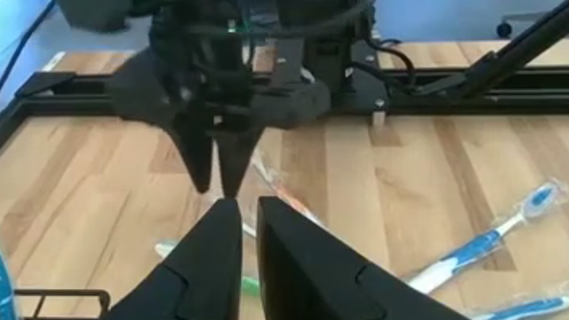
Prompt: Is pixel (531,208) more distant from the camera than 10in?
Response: yes

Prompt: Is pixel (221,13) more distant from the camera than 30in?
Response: no

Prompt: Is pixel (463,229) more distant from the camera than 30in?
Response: no

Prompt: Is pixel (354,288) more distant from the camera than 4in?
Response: no

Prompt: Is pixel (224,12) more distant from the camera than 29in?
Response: no

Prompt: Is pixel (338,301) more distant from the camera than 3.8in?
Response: no

